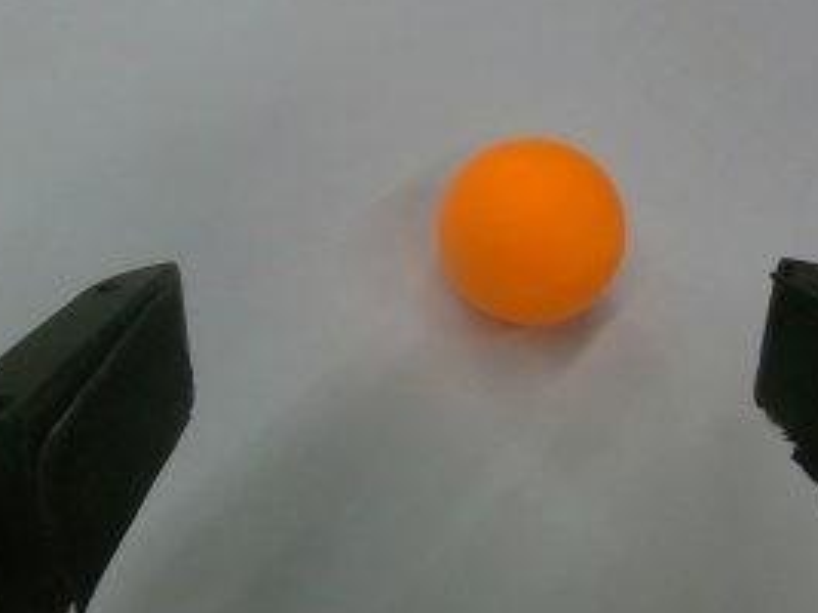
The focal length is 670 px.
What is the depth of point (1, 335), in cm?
13.7
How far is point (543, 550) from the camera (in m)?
0.127
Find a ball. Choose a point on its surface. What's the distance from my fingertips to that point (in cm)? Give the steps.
Where the fingertips would meet: at (464, 295), depth ≈ 11.4 cm
Ball: at (534, 234), depth ≈ 12.8 cm
Ahead = object depth − fingertip depth = 12.8 − 11.4 = 1.4 cm
Right of the fingertips ≈ 1.5 cm
Down from the fingertips ≈ -1.1 cm
Straight-line distance = √(ahead² + right² + down²) = √(1.4² + 1.5² + (-1.1)²) = 2.3 cm
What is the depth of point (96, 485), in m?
0.069
